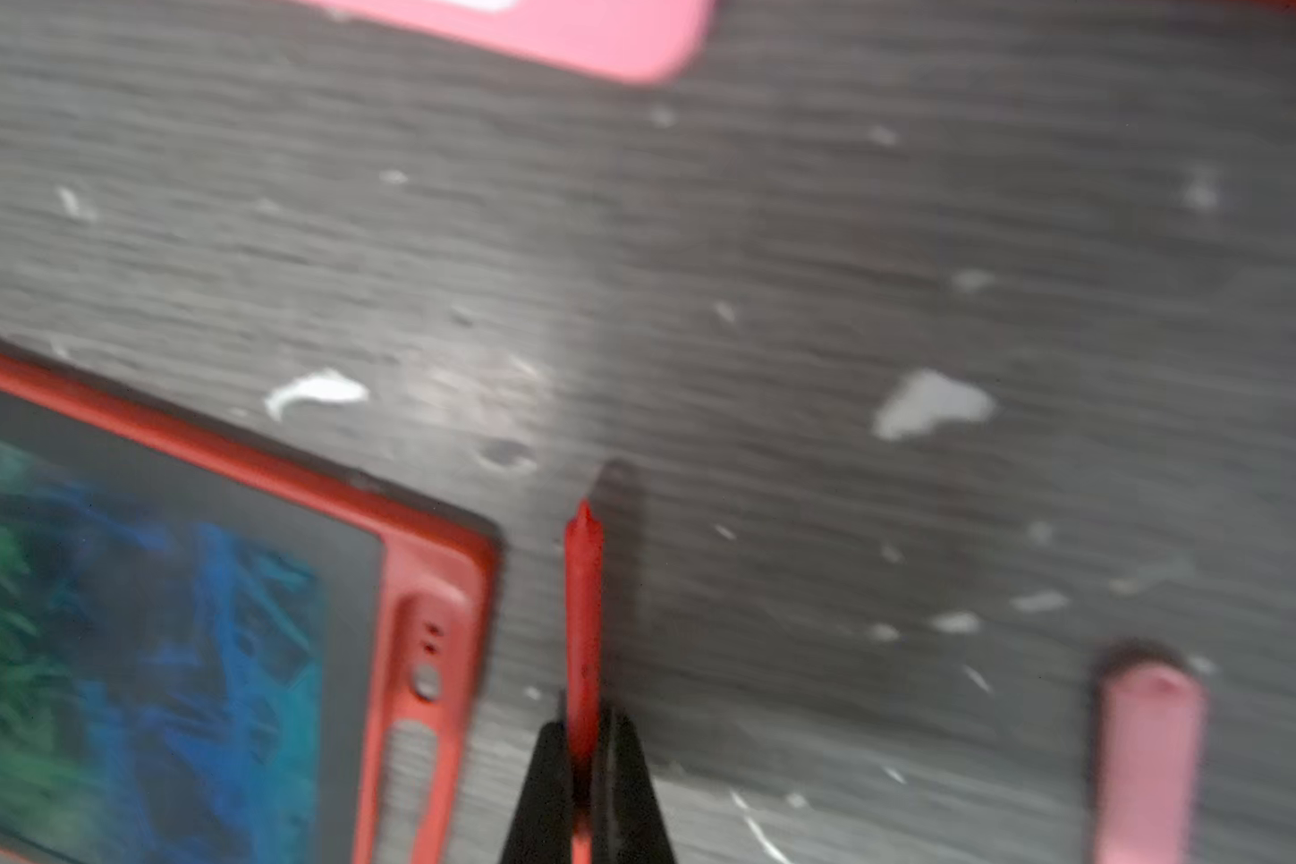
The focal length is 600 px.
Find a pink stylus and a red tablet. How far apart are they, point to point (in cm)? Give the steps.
Pink stylus: pixel (1150, 699), depth ~ 6.8 cm
Red tablet: pixel (106, 632), depth ~ 10.1 cm
Difference in the image plane ~ 14.6 cm
Depth difference = 10.1 - 6.8 = 3.3 cm
Straight-line distance = sqrt(difference in the image plane**2 + depth difference**2) = sqrt(14.6**2 + 3.3**2) = 15.0 cm
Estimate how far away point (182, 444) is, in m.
0.082
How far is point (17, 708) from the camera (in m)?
0.118
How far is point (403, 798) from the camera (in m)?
0.108
